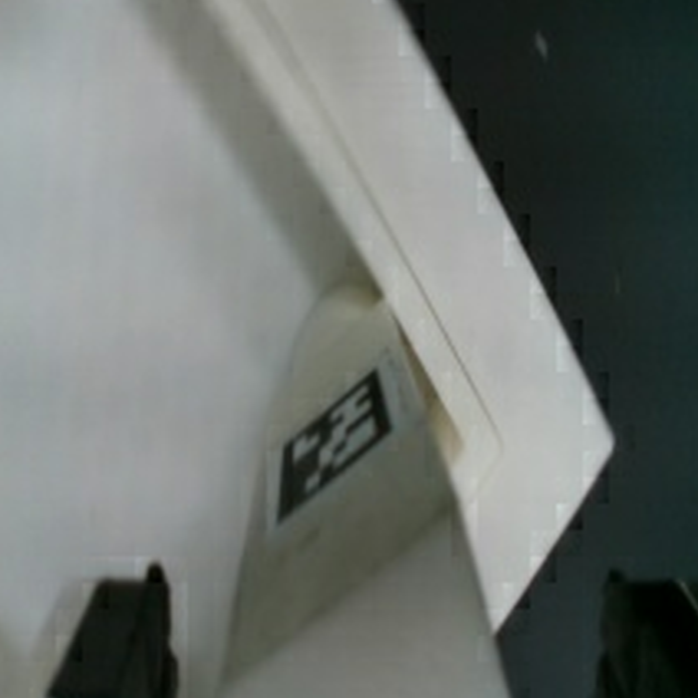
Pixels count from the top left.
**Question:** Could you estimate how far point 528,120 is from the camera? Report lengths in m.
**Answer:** roughly 0.145 meters

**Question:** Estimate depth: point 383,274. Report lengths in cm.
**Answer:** roughly 12.0 centimeters

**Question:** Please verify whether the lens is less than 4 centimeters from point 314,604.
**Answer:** no

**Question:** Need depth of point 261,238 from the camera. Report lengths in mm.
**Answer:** roughly 145 millimeters

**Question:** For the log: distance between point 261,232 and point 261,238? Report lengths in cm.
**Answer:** roughly 0.1 centimeters

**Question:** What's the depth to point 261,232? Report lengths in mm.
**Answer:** roughly 145 millimeters

